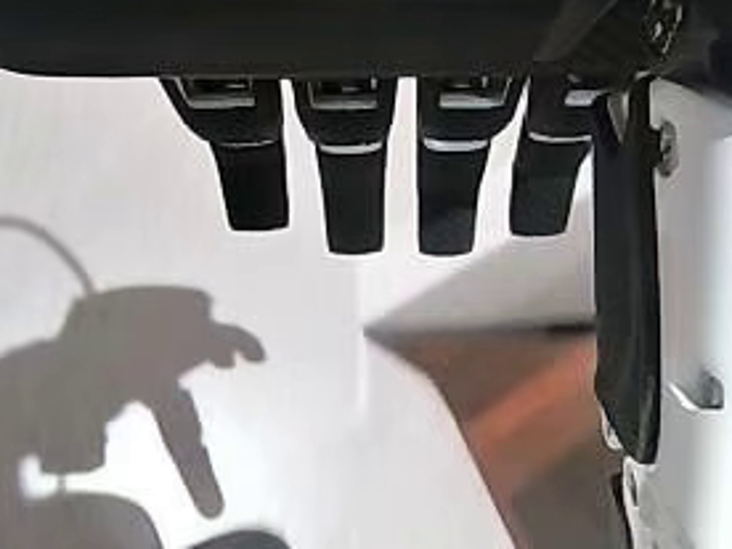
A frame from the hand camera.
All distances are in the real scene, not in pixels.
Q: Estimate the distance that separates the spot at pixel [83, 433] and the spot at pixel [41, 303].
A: Approx. 3.7 in.
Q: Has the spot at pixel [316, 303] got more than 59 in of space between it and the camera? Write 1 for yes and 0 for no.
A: 0
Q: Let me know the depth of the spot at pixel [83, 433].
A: Approx. 23.2 in.
